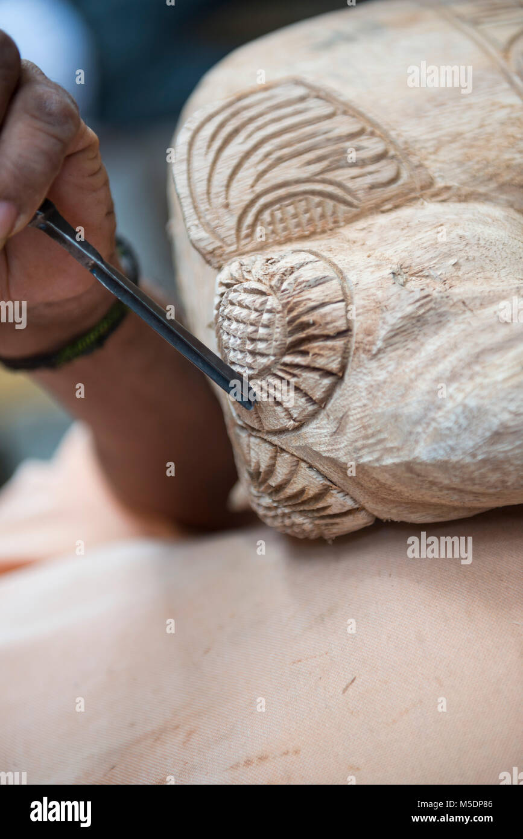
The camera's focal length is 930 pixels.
Query: I'd like to know the width of the wood carving tool. I need it in centimeters. Roughly is fine.
Result: 1 cm.
Query: Can you tell how far the wood carving tool is from the camera?
[A] 40 cm [B] 69 cm
Result: A
